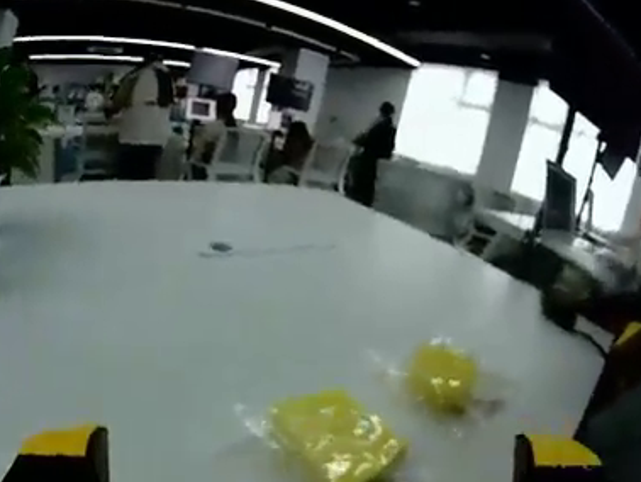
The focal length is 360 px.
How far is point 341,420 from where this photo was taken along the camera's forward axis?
244 millimetres

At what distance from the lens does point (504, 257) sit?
6.935ft

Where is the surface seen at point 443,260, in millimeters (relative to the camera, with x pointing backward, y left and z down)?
(-852, -304, 45)

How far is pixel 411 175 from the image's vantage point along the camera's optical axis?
1.671 metres

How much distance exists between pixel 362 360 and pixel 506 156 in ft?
15.801

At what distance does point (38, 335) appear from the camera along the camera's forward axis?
284 millimetres

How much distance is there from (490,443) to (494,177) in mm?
4830

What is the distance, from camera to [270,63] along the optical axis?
19.998ft

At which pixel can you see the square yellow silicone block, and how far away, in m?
[333, 442], 0.222 m

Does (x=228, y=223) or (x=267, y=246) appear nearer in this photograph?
(x=267, y=246)

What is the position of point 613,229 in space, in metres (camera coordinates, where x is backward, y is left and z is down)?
(-3.077, -3.318, -0.200)

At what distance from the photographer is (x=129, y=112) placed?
2.241 metres

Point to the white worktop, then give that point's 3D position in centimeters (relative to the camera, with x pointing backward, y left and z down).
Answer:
(90, 333), at (-31.8, 24.6, 9.5)

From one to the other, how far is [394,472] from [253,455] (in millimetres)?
115

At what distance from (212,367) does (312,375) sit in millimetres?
102

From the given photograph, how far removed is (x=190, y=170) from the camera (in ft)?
9.376

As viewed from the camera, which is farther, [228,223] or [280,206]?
[280,206]

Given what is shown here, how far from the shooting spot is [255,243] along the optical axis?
681 millimetres

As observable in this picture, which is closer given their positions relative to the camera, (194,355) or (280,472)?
(280,472)
